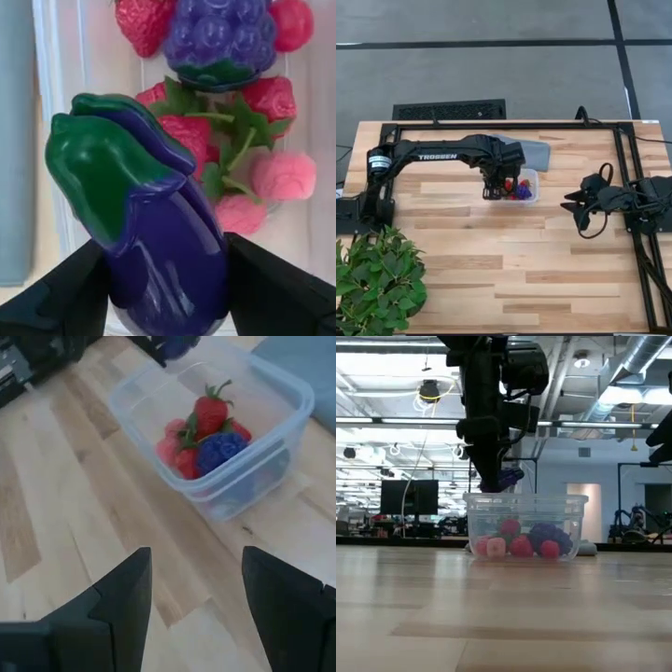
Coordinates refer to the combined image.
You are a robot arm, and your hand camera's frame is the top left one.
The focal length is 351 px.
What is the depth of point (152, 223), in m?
0.08
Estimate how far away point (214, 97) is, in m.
0.17
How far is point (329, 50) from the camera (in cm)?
17.8
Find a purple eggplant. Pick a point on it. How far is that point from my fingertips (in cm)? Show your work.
Where the fingertips would meet: at (164, 251), depth ≈ 11.0 cm
Purple eggplant: at (144, 223), depth ≈ 8.1 cm
Forward = object depth − fingertip depth = 8.1 − 11.0 = -2.9 cm
Right of the fingertips ≈ -0.7 cm
Down from the fingertips ≈ -1.1 cm
Distance = √(forward² + right² + down²) = √((-2.9)² + (-0.7)² + (-1.1)²) = 3.2 cm
